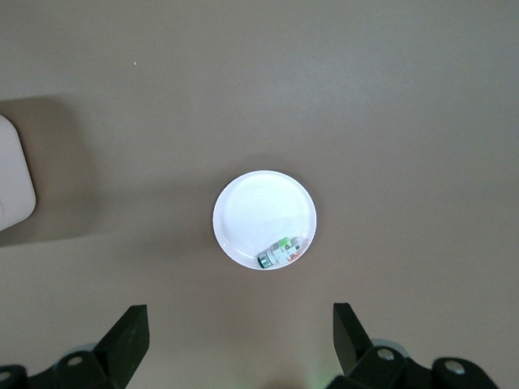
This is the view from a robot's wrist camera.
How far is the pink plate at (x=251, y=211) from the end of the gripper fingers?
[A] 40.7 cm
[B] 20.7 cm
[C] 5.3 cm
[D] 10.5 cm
[A]
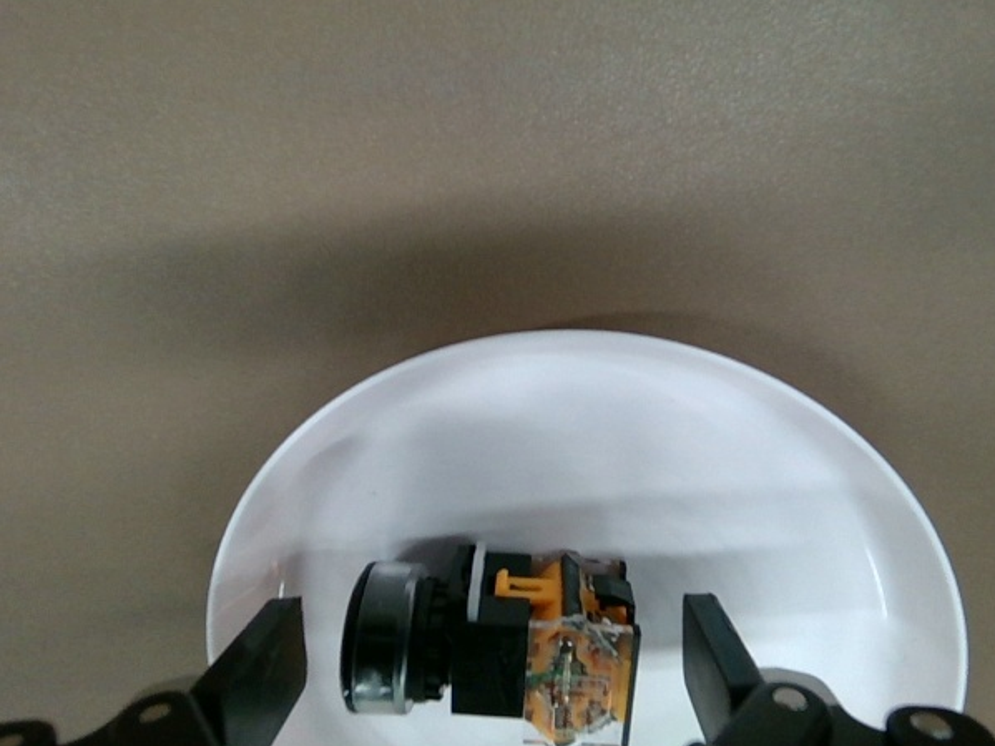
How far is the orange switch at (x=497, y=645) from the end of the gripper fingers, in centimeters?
2.2 cm
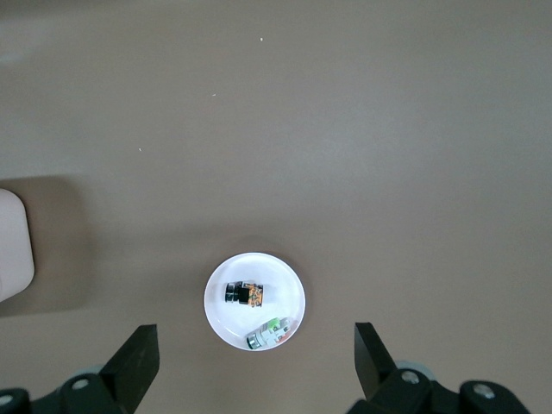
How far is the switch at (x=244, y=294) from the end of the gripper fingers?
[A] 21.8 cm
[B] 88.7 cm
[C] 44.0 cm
[C]
